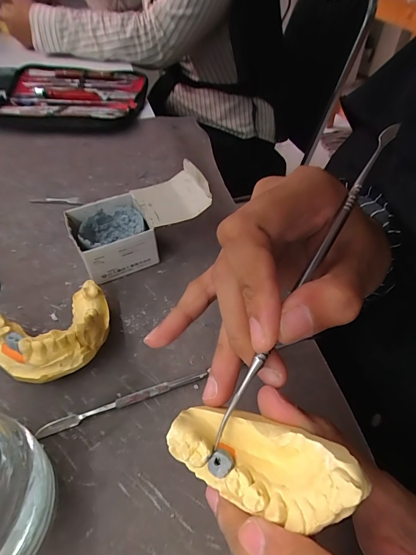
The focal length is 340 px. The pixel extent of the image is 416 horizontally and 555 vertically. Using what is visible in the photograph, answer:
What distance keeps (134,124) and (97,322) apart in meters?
0.316

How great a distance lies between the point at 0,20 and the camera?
66.1 centimetres

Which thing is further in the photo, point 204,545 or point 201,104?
point 201,104

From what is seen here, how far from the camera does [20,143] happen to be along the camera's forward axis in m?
0.403

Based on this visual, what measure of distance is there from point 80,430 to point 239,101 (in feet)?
2.699

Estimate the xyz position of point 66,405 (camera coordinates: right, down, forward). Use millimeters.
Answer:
(-82, 74, 196)

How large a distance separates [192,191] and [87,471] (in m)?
0.203

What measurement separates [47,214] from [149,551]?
27.2cm

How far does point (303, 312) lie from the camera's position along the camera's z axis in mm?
121

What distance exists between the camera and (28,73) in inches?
19.61

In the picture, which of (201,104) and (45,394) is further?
(201,104)

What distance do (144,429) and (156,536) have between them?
0.048 m

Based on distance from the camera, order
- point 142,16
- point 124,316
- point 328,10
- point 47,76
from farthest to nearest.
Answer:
1. point 328,10
2. point 142,16
3. point 47,76
4. point 124,316

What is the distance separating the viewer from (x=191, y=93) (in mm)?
818

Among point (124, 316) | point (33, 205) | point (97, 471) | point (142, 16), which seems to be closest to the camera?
point (97, 471)

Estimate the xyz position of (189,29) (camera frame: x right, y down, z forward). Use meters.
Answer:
(-0.033, -0.433, 0.592)

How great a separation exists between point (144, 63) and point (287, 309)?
63.8 centimetres

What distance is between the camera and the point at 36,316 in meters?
0.239

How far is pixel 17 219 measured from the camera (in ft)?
1.012

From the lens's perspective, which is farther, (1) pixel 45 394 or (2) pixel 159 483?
(1) pixel 45 394

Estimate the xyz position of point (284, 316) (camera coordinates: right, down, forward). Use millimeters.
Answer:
(27, 14, 121)

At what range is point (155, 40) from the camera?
58.3 cm

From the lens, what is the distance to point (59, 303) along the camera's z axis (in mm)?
246
